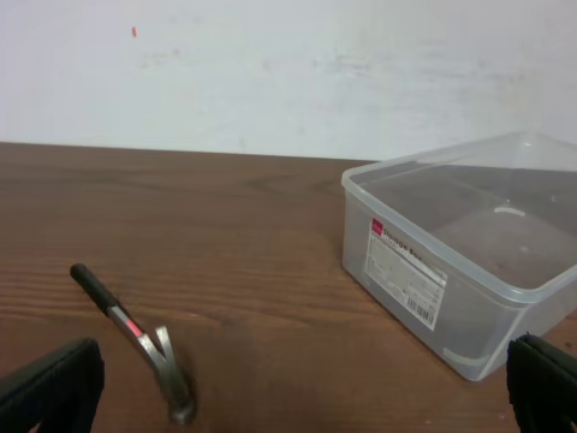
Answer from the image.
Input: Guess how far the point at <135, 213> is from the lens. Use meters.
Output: ~0.460 meters
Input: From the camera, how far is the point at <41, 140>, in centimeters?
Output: ~60.5 centimeters
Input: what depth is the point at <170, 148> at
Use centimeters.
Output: ~60.5 centimeters
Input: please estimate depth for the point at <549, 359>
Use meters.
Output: ~0.074 meters
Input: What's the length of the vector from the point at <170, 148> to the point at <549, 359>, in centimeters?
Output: ~59.4 centimeters
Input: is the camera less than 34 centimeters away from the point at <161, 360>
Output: yes
